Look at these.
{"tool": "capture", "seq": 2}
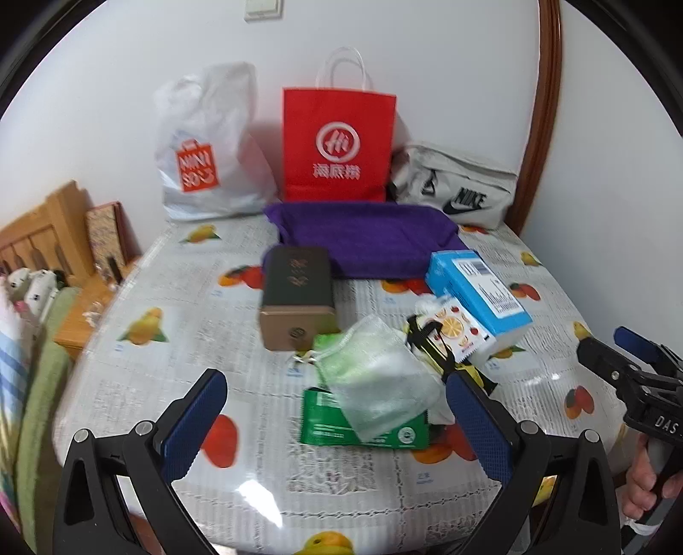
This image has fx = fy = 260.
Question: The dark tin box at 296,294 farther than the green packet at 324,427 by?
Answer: In this image, the dark tin box at 296,294 is behind the green packet at 324,427 by roughly 1.9 in.

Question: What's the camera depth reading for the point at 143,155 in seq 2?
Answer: The depth of the point at 143,155 in seq 2 is 19.8 in.

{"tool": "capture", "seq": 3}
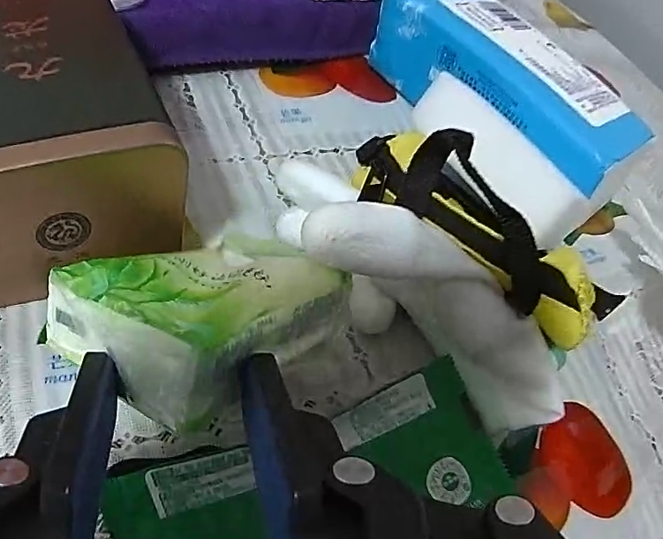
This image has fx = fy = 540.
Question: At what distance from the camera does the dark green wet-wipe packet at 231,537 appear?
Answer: In this image, the depth of the dark green wet-wipe packet at 231,537 is roughly 5.4 in.

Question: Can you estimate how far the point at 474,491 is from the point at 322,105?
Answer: The distance separating the point at 322,105 and the point at 474,491 is roughly 8.0 in.

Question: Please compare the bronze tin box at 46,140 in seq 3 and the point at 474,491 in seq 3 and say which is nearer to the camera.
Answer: The nearer to the camera, of the bronze tin box at 46,140 in seq 3 and the point at 474,491 in seq 3, is the bronze tin box at 46,140 in seq 3.

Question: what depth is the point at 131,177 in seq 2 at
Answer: The point at 131,177 in seq 2 appears at a camera distance of 21.0 in.

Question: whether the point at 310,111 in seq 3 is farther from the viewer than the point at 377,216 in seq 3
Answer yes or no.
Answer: yes

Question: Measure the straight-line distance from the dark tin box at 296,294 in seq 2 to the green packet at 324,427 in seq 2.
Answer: As the crow flies, the dark tin box at 296,294 in seq 2 to the green packet at 324,427 in seq 2 is 5.4 in.

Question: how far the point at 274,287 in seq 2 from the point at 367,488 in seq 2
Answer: The direct distance between the point at 274,287 in seq 2 and the point at 367,488 in seq 2 works out to 8.8 in.

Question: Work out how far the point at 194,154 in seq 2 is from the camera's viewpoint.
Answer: Measured from the camera, the point at 194,154 in seq 2 is 14.9 in away.

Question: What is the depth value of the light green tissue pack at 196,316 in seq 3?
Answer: In camera coordinates, the light green tissue pack at 196,316 in seq 3 has a depth of 4.2 in.

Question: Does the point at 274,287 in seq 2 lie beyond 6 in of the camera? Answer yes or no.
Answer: yes

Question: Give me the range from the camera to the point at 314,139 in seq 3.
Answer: Judging by eye, the point at 314,139 in seq 3 is 10.4 in from the camera.

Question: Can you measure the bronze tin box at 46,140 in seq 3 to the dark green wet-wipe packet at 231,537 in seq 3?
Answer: The 3D distance between the bronze tin box at 46,140 in seq 3 and the dark green wet-wipe packet at 231,537 in seq 3 comes to 4.9 in.

